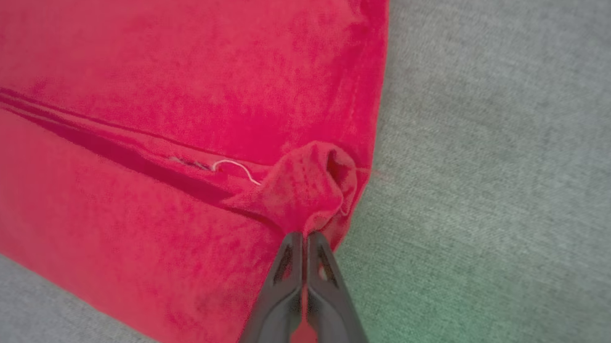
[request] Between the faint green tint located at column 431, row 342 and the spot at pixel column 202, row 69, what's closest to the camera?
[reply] The faint green tint located at column 431, row 342, it seems.
